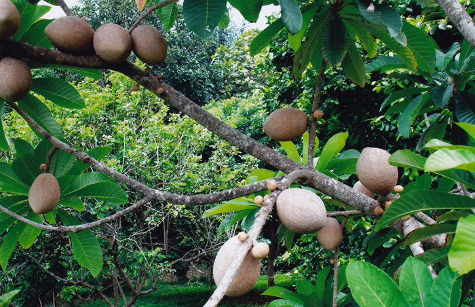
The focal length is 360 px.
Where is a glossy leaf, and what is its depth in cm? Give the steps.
Position in the image: (58, 92)
Endpoints: (33, 81), (85, 104)
Size in pixels = sqrt((85 - 33)^2 + (104 - 81)^2) = 57 px
Physical size: about 15.0 cm
Distance = focal length * physical size / size in pixels = 360 * 15.0 / 57 = 94.7 cm
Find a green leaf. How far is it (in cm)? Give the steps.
Position in the image: (84, 246)
Endpoints: (60, 210), (99, 272)
Size in pixels = sqrt((99 - 60)^2 + (272 - 210)^2) = 73 px
Physical size: about 22.4 cm
Distance = focal length * physical size / size in pixels = 360 * 22.4 / 73 = 110.5 cm
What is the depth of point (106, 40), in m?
0.646
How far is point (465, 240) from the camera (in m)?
0.471
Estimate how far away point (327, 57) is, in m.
0.791
